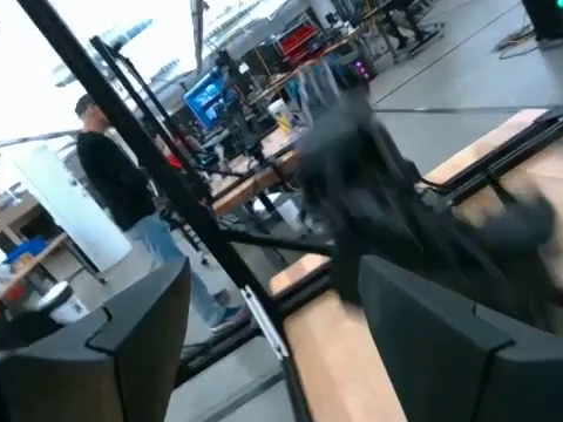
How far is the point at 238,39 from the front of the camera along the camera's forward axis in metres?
5.018

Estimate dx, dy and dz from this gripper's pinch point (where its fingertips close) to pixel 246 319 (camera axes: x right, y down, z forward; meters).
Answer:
(-0.078, 0.222, 0.730)

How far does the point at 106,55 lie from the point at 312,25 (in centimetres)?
404.6

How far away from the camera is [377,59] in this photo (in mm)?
5793

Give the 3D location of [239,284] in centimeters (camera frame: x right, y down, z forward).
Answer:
(-8.5, 14.7, 76.0)

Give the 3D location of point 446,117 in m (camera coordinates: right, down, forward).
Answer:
(1.428, -0.817, 3.469)

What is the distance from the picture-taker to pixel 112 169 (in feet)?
7.110

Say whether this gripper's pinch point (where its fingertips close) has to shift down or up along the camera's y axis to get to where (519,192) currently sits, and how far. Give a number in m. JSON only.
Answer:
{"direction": "up", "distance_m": 0.050}

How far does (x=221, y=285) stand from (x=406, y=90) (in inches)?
131.77

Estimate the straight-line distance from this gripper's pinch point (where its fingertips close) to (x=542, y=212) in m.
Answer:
0.254

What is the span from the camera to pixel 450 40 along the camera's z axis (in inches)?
208.57

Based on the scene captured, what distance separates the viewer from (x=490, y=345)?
0.065 m

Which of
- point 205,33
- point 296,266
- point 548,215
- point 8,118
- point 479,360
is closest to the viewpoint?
point 479,360

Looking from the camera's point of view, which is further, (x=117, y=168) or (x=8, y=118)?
(x=8, y=118)

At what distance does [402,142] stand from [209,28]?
301.0 centimetres

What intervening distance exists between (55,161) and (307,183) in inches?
217.34

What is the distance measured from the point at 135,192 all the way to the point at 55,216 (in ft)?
11.569

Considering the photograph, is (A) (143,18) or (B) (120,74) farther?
(A) (143,18)

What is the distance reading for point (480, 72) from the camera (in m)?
3.948

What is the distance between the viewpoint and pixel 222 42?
495.0cm

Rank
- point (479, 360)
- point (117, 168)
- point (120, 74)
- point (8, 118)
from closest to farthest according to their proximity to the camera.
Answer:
point (479, 360)
point (120, 74)
point (117, 168)
point (8, 118)

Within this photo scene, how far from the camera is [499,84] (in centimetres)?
341.6

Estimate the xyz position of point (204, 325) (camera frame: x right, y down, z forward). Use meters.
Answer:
(-0.570, 0.841, 2.763)

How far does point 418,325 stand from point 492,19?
5.970m

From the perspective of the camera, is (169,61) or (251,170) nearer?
(251,170)

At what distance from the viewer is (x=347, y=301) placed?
0.262 m

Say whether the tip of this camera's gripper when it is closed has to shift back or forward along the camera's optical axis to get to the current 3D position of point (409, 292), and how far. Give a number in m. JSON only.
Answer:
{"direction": "back", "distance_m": 0.025}
